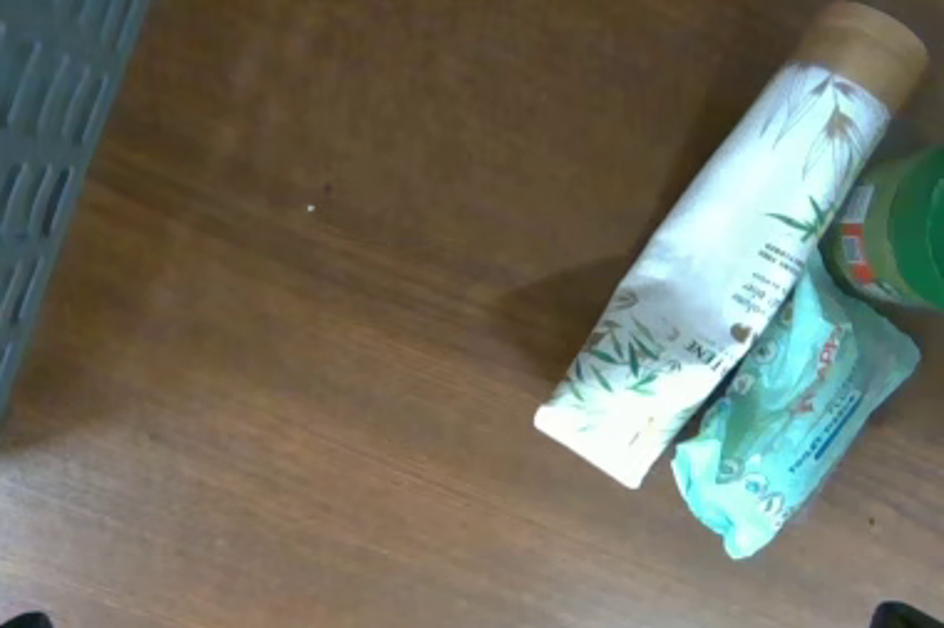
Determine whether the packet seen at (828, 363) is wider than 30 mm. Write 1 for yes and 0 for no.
1

